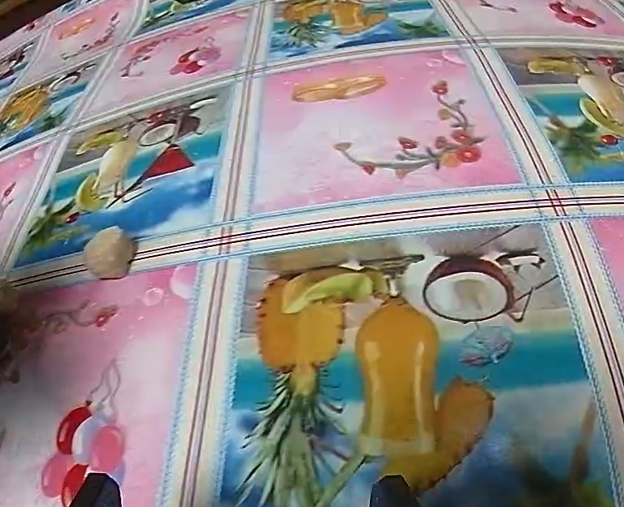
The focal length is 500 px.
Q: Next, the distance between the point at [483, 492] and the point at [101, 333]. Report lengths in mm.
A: 165 millimeters
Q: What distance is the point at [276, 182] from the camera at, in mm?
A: 239 millimeters
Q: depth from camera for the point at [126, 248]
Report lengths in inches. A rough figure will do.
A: 9 inches
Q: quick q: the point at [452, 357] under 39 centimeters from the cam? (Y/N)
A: Y
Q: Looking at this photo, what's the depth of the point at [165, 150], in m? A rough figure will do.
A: 0.28 meters
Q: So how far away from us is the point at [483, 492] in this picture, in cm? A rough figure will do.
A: 13 centimeters
